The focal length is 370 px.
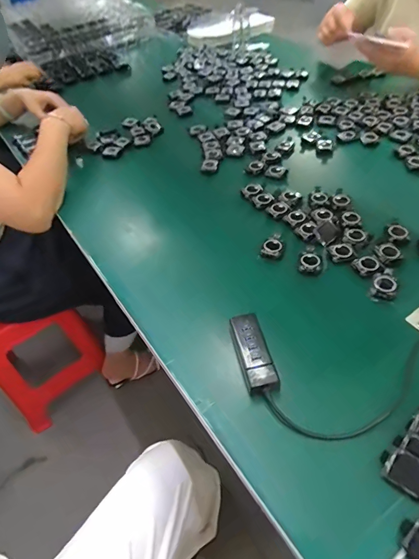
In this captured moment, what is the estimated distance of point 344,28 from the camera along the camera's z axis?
0.904 meters

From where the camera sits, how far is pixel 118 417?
1291 millimetres

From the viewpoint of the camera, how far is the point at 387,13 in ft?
3.499

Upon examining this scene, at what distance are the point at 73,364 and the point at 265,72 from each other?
108.4 centimetres

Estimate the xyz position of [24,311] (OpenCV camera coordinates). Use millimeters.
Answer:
(-470, 80, 936)

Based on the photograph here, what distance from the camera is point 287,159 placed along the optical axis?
0.793m

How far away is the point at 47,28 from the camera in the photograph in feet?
4.402

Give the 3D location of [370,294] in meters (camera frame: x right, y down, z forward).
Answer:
(0.232, 0.021, 0.532)

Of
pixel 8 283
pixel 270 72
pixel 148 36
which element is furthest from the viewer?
pixel 148 36

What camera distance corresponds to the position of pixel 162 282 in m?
1.158

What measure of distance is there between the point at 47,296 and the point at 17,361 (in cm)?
31.1

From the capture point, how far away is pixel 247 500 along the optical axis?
3.245ft

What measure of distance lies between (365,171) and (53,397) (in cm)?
111.3

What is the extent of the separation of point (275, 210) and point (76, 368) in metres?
0.874

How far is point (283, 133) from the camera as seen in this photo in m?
0.855

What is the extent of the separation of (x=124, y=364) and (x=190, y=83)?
3.014 ft

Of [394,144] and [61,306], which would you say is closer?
[394,144]

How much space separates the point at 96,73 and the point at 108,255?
0.684 meters

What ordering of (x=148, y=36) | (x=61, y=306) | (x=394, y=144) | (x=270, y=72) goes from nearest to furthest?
1. (x=394, y=144)
2. (x=61, y=306)
3. (x=270, y=72)
4. (x=148, y=36)

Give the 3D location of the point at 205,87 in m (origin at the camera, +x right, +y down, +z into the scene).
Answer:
(-0.011, -0.550, 1.059)

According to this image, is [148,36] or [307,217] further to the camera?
[148,36]

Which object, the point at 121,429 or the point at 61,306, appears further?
the point at 121,429

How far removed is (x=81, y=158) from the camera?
2.961 feet
